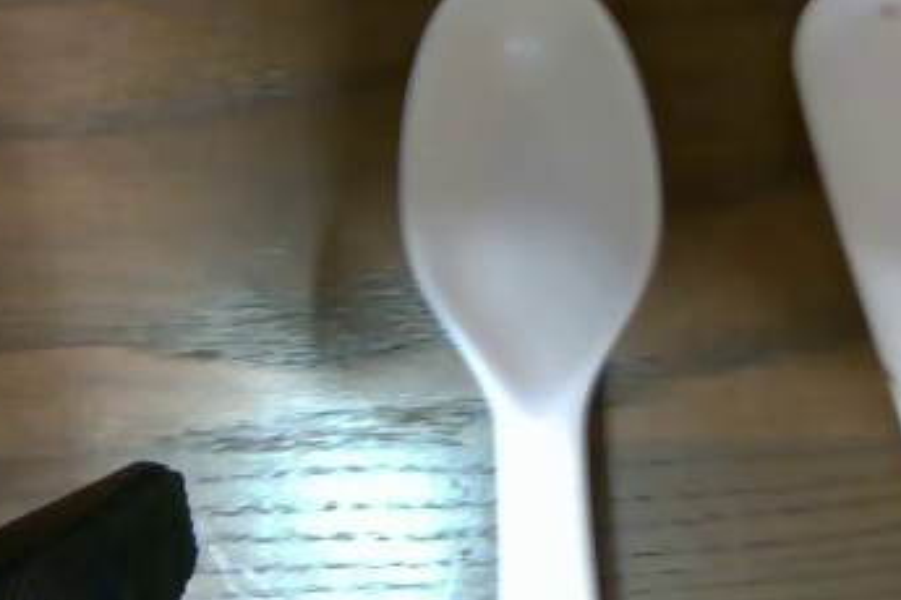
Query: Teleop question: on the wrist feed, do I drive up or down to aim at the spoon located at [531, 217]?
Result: Up.
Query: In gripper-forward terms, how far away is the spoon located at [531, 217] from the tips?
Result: 0.04 meters.
